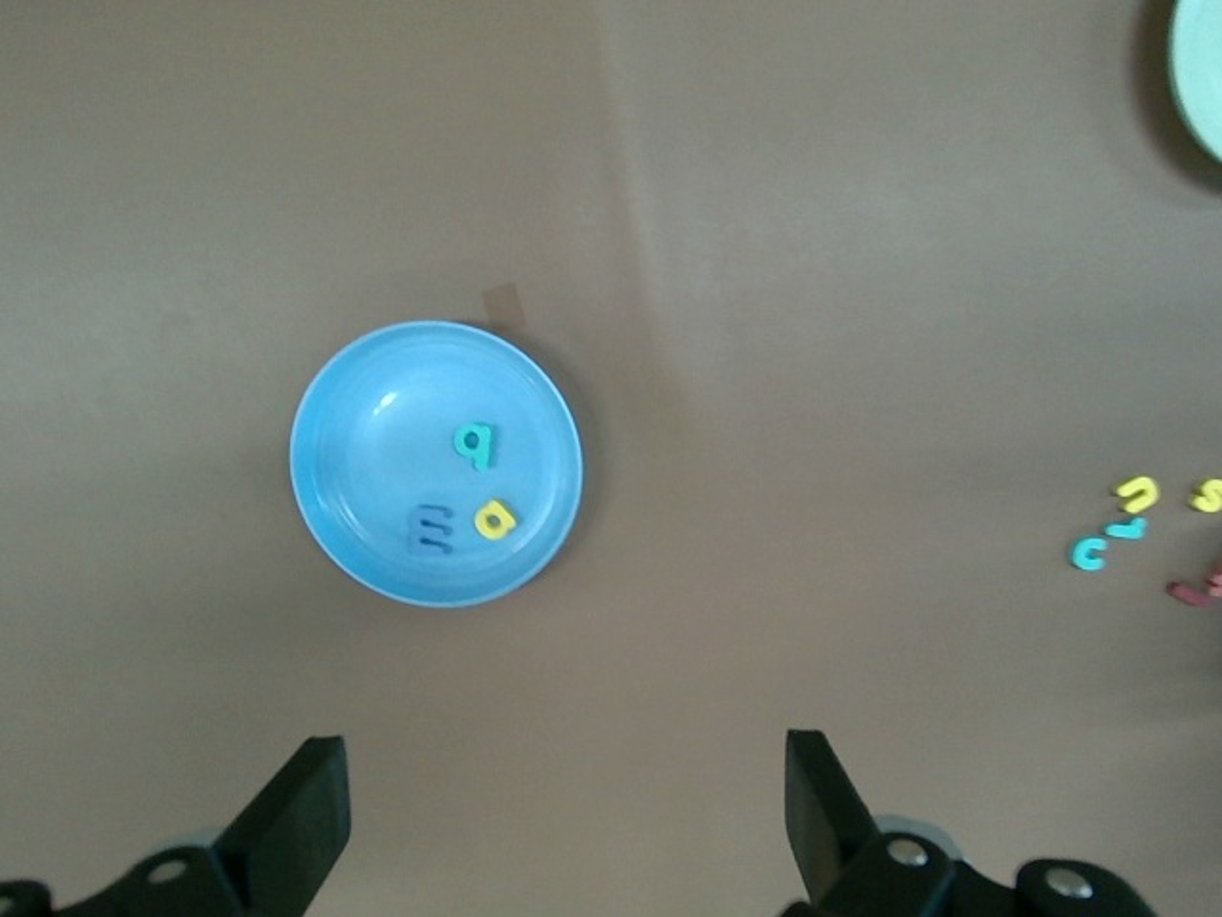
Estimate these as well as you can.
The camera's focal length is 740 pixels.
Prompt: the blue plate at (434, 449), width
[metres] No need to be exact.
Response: 0.20 m

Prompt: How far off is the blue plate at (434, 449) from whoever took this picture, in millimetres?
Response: 520 mm

